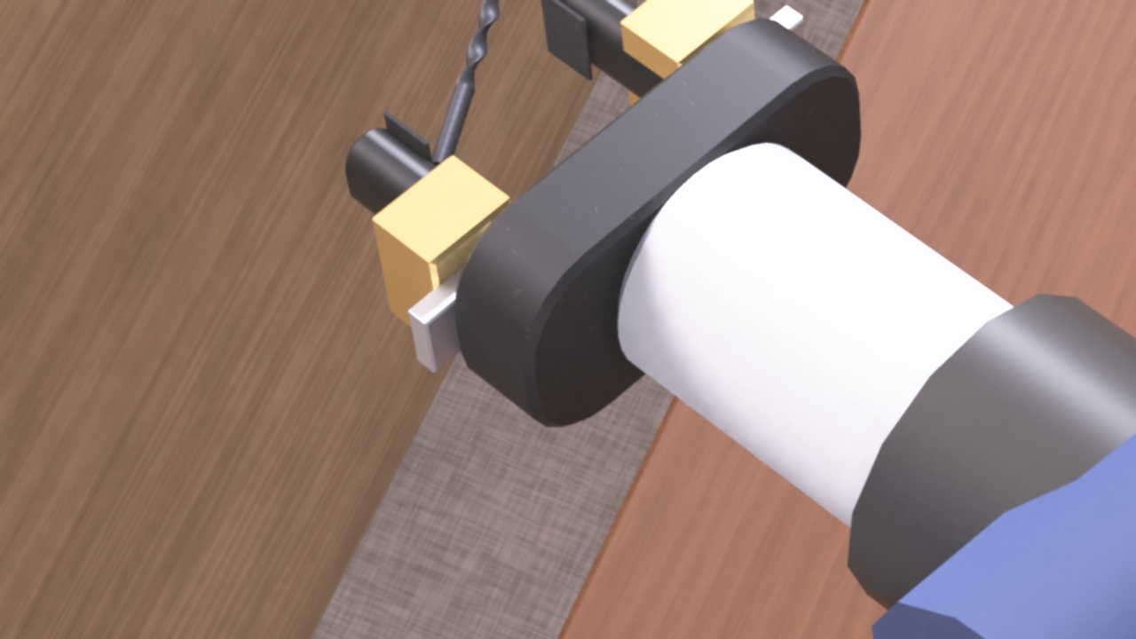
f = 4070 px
The camera's distance to pixel (719,178) comes out to 85.6 centimeters.
The camera's distance to pixel (57,31) comes out to 128.1 centimeters.
The camera's distance to pixel (633,50) comes out to 90.6 centimeters.
The camera's distance to pixel (749,306) comes out to 84.1 centimeters.
The camera's distance to pixel (282,30) comes out to 152.6 centimeters.
The camera's distance to pixel (542,525) comes out to 201.3 centimeters.
The camera is separated from pixel (643,47) by 90.1 centimeters.
